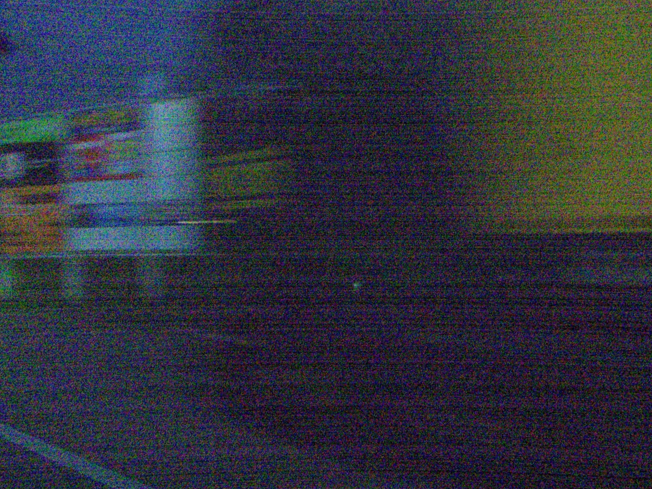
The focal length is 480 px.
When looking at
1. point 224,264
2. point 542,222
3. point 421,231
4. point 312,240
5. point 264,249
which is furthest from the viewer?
point 224,264

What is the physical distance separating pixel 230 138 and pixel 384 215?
1504 millimetres

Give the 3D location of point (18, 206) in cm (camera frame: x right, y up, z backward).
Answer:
(-658, 79, -1079)

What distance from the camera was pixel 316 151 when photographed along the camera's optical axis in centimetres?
317

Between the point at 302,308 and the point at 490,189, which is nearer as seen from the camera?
the point at 302,308

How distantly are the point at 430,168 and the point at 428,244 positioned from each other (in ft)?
1.36

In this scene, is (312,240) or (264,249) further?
(264,249)

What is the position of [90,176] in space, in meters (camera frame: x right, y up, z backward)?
(-4.74, 1.34, -10.05)

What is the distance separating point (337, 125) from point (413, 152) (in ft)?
1.90

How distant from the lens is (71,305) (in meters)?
8.91

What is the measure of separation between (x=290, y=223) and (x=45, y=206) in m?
9.22

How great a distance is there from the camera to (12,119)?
10979 millimetres

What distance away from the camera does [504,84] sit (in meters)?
2.40

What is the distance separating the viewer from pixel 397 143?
2.80 meters

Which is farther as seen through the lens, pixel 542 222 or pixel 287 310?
pixel 287 310

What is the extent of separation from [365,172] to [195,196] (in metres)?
1.74

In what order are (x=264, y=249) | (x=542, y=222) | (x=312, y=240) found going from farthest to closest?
(x=264, y=249), (x=312, y=240), (x=542, y=222)

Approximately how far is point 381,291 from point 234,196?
142 cm

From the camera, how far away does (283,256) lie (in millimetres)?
3404

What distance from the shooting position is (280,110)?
346 centimetres

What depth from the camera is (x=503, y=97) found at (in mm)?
2419

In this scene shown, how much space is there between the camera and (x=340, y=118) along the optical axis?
3044 millimetres

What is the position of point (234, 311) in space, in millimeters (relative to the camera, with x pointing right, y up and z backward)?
(-696, -496, -3746)
